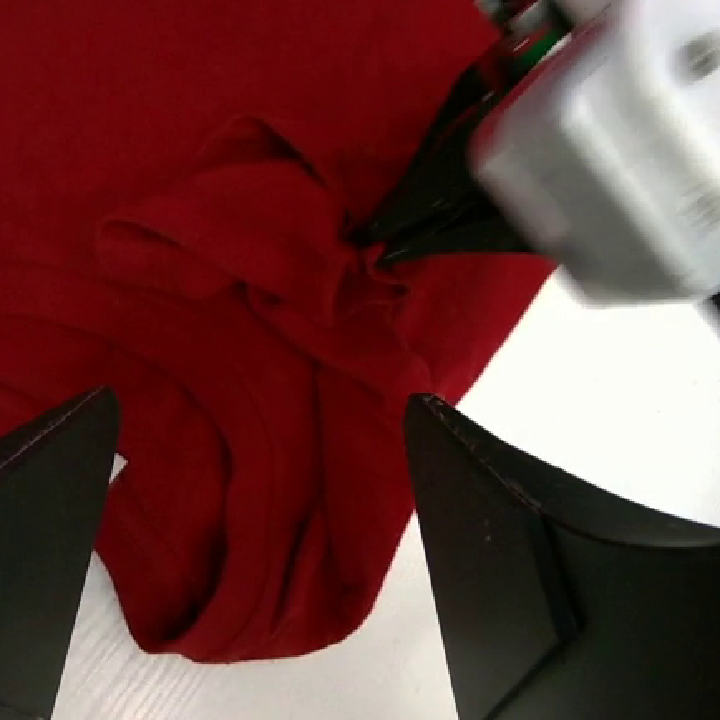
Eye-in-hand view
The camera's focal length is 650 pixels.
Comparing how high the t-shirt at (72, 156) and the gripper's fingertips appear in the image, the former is higher.
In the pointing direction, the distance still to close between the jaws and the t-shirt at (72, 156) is 0.110 metres.
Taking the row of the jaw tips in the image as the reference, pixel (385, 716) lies below it.
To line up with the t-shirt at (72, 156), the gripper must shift left.
